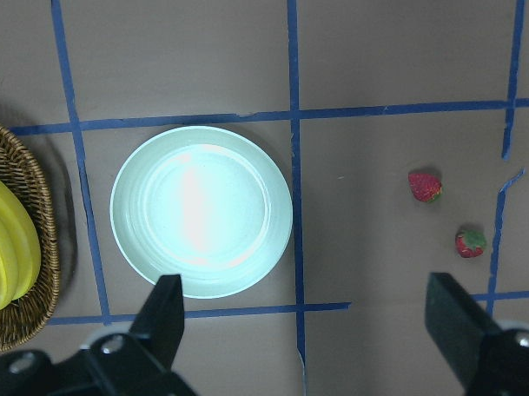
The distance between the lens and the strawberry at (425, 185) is 17.5 inches.
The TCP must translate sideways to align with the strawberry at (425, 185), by 5.8 inches right.
